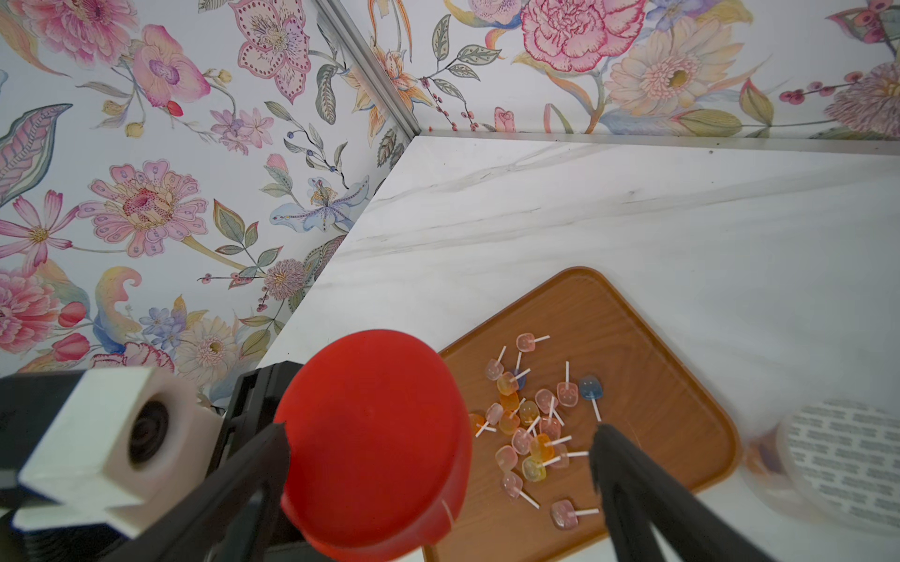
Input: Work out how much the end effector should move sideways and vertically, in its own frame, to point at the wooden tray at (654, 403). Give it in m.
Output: It's 0.198 m right and 0.146 m down in the gripper's frame.
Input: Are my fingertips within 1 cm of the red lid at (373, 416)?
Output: nope
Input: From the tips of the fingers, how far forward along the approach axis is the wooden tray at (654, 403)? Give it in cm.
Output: About 14.8 cm along the axis.
